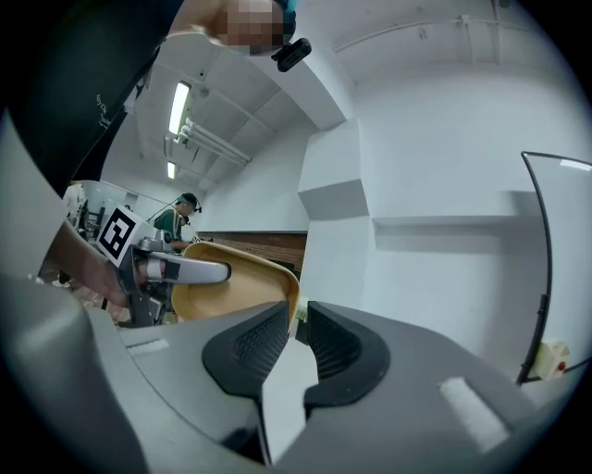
[request] For the surface at [198, 191] and the surface at [236, 113], how much farther from the camera is the first?
1: 41.3cm
2: 145.7cm
3: 77.6cm
4: 273.7cm
[reply] 4
[request] Along the viewing direction, how far away is the surface at [220, 229]?
1: 236.7cm
2: 155.0cm
3: 361.4cm
[reply] 1
[request] Tell me the distance from the camera to the surface at [366, 236].
1: 106.1cm
2: 66.8cm
[reply] 2
